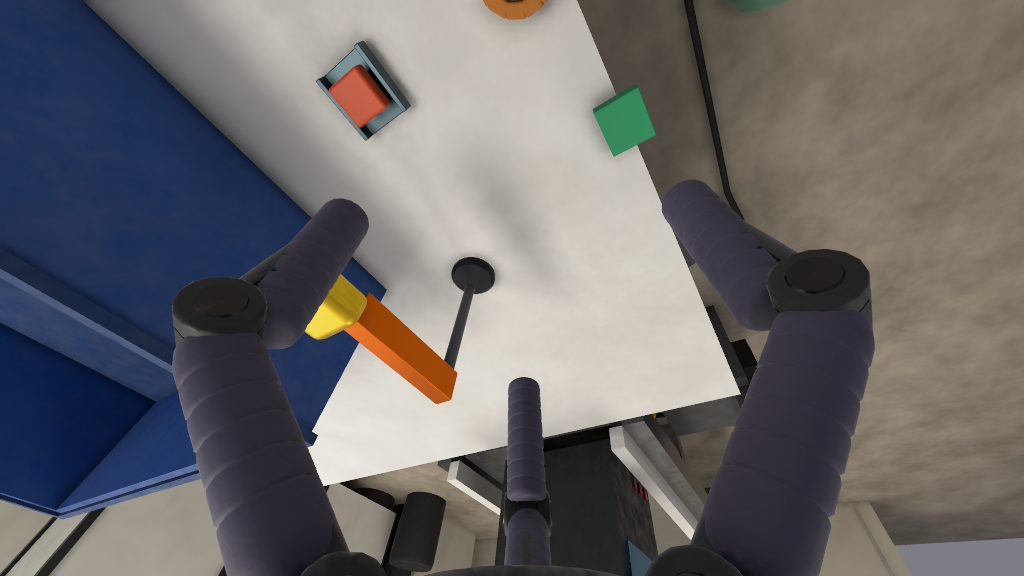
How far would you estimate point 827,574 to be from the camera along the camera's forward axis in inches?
117.91

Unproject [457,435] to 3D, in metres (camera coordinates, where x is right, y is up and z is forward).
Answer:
(-0.217, -0.588, 1.486)

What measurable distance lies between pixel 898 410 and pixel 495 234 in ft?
9.94

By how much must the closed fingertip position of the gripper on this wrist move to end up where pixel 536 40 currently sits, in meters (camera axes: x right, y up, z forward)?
(0.038, 0.401, 0.476)

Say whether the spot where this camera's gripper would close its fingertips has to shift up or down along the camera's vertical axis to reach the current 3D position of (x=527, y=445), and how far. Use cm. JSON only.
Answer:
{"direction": "down", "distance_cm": 6.0}

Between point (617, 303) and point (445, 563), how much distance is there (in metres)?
4.49

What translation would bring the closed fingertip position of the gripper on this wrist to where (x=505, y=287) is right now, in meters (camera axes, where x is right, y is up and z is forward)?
(-0.019, -0.001, 0.827)

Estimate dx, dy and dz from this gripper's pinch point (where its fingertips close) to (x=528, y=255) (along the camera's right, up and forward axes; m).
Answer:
(0.037, 0.075, 0.755)

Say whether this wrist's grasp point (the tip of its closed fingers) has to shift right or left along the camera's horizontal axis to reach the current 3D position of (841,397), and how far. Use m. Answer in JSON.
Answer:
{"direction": "right", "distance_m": 0.045}

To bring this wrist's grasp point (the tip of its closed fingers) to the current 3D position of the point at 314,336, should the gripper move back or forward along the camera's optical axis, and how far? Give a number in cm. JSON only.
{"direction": "forward", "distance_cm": 40.5}

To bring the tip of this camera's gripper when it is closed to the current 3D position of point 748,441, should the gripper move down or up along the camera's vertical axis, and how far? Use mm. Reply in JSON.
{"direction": "down", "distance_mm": 24}

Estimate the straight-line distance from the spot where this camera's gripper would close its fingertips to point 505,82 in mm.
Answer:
631

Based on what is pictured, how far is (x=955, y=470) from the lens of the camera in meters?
2.74

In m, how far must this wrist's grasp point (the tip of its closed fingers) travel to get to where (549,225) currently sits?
0.71

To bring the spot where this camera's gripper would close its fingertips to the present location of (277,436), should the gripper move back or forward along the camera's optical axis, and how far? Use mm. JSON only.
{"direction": "back", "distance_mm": 72}

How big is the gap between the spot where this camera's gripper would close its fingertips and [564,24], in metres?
0.62

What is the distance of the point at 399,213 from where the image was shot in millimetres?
843

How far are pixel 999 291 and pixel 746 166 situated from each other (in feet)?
4.75

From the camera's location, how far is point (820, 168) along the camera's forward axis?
1445 mm

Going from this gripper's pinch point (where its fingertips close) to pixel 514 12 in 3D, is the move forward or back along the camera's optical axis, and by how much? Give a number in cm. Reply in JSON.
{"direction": "forward", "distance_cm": 42.7}
